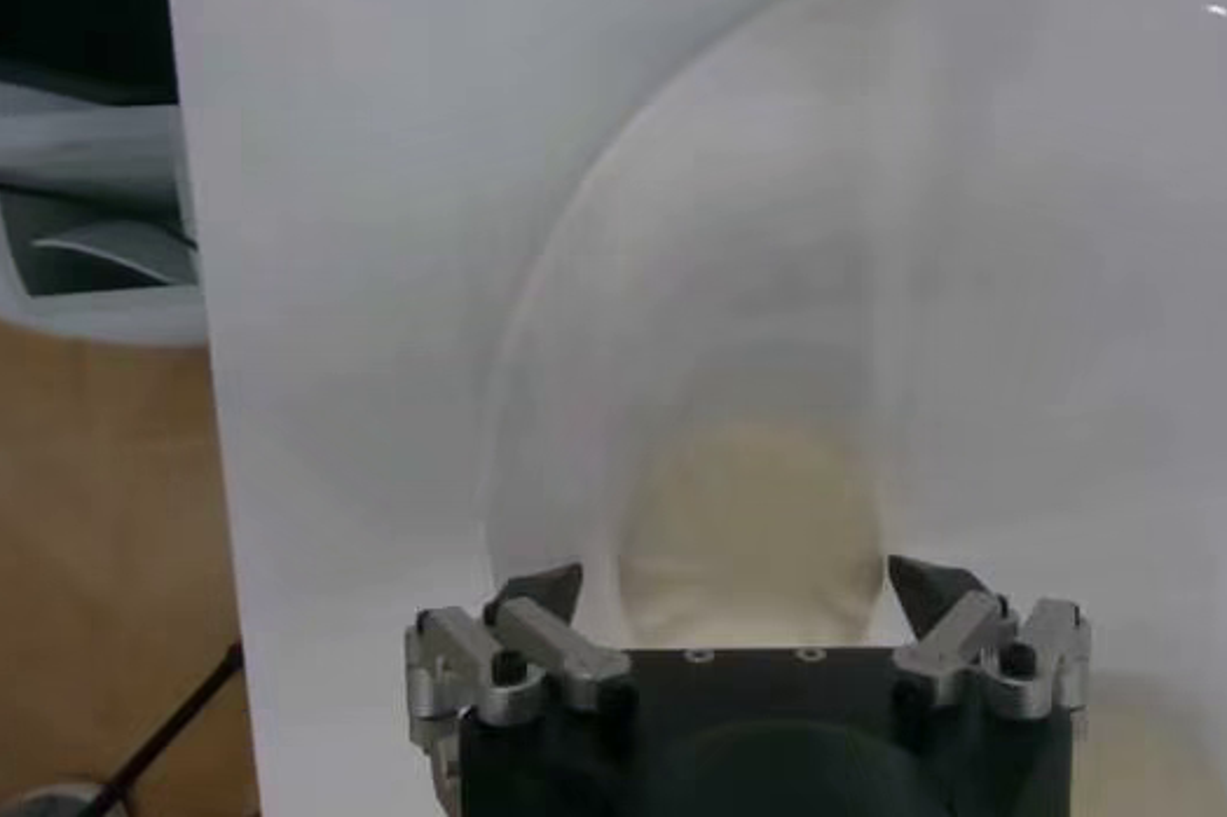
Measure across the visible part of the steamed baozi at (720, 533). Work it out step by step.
Real size ~ 7.5 cm
Opposite edges: (630, 535), (878, 530)
Apparent size = sqrt((878 - 630)**2 + (535 - 530)**2) = 248 px
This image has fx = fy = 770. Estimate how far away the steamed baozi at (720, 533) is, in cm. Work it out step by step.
Depth = focal length * real size / apparent size = 770 * 7.5 / 248 = 23.3 cm
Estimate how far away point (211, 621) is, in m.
0.97
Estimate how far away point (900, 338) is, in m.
0.23
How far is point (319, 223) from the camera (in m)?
0.23
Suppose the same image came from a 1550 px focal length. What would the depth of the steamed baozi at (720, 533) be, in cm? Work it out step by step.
Depth = focal length * real size / apparent size = 1550 * 7.5 / 248 = 46.9 cm
